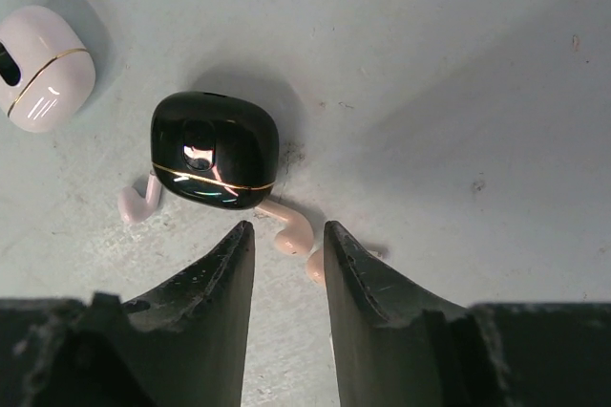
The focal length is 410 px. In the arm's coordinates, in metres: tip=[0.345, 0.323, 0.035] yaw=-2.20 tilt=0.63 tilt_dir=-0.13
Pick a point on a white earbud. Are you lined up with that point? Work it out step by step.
White earbud: at (295, 237)
Going straight down, the gripper lands at: (309, 200)
Offset right in the picture ≈ -0.003 m
Offset up in the picture ≈ -0.013 m
Picture right, in the arm's axes = (cos(yaw), sin(yaw)) = (cos(-2.20), sin(-2.20)) = (-0.589, -0.808)
Picture up, in the arm's axes = (-sin(yaw), cos(yaw)) = (0.808, -0.589)
Move = offset right · picture right + offset up · picture up = -0.003 · (-0.589, -0.808) + (-0.013) · (0.808, -0.589) = (-0.009, 0.010) m
New position = tip + move = (0.345, 0.323) + (-0.009, 0.010) = (0.336, 0.333) m
Length of the move = √((-0.009)² + 0.010²) = 0.013 m
Lined up (within 0.02 m)? 0.013 < 0.02, so yes
